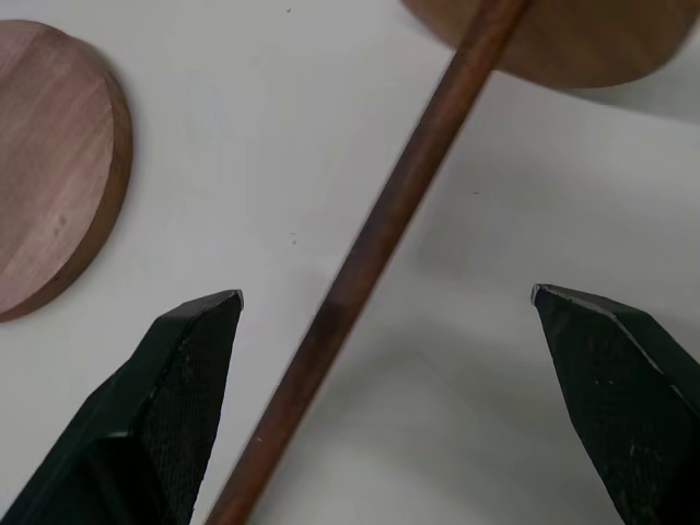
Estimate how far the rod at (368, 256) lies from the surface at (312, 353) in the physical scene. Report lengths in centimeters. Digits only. 2.6
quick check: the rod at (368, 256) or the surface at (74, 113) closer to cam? rod at (368, 256)
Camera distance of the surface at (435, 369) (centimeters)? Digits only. 12.4
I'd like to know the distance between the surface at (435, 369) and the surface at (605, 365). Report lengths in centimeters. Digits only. 5.5
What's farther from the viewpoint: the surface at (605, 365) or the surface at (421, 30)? surface at (421, 30)
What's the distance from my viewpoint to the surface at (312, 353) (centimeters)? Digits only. 10.2
